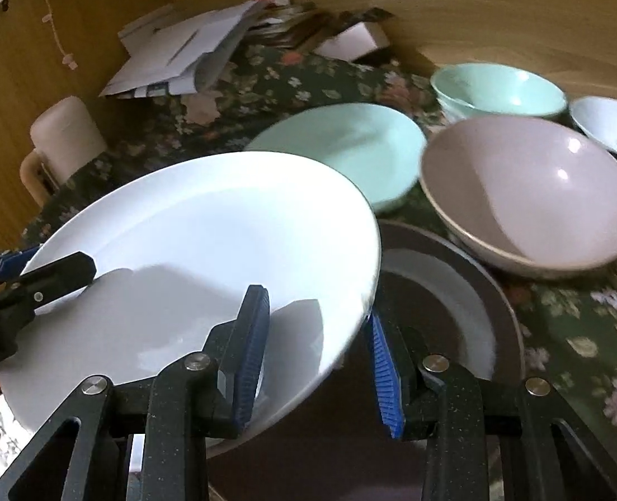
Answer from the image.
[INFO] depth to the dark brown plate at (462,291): 187 mm
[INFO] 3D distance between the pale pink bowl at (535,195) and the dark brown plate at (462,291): 112 mm
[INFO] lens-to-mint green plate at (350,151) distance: 322 mm
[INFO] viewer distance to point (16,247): 332 mm
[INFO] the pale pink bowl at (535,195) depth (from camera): 223 mm
